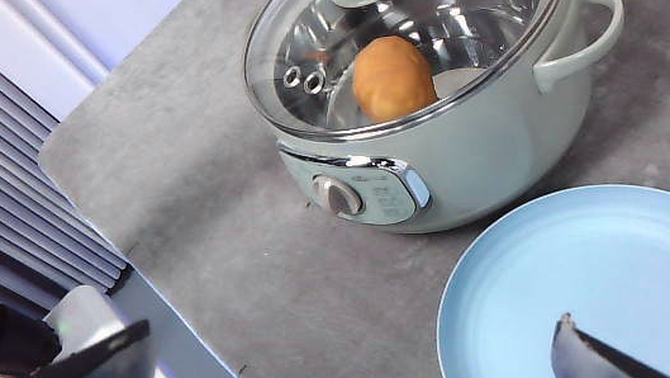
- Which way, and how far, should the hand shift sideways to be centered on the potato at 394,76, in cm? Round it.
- right: 3 cm
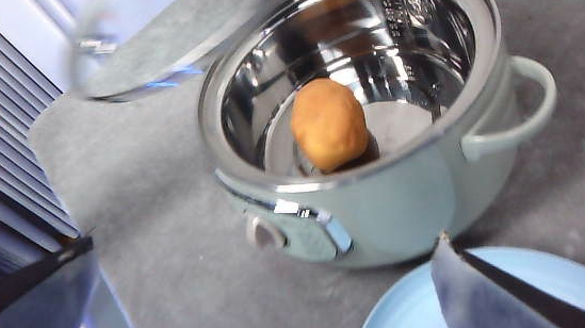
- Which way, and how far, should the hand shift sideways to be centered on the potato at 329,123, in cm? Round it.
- right: 5 cm
